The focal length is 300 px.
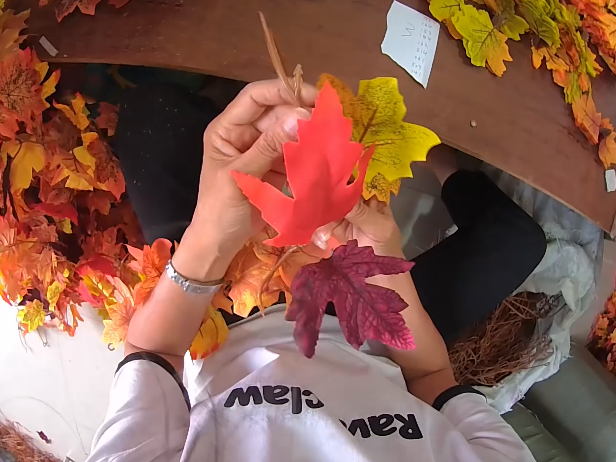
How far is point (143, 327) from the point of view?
10.70 inches

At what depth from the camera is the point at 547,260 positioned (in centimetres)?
54.3

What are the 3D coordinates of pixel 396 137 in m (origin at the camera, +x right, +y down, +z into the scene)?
(0.063, -0.065, 0.200)

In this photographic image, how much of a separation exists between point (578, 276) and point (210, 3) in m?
0.873

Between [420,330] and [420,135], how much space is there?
232mm

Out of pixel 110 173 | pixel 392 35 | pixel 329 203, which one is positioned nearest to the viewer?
pixel 329 203

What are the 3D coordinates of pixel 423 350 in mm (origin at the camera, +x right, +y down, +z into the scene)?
(143, 148, 335)

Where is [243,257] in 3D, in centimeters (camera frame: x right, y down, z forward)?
(-5.9, 2.4, 27.4)

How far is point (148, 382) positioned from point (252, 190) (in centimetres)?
21.3

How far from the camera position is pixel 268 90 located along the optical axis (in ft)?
0.535

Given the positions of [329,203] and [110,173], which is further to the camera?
[110,173]

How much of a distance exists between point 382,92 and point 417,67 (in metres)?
0.166

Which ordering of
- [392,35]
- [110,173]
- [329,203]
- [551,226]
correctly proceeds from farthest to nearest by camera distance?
[551,226] → [110,173] → [392,35] → [329,203]

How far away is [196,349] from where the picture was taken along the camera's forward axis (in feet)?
1.177

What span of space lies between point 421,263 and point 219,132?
0.389 m

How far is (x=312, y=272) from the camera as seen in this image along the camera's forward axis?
0.207 meters

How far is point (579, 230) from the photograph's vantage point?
553 mm

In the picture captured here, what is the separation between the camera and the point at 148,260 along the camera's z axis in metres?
0.275

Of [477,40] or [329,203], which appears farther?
[477,40]

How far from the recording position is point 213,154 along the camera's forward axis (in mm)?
185

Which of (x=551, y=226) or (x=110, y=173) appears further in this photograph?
(x=551, y=226)

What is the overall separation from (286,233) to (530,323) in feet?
3.242

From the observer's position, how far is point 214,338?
36.2 cm
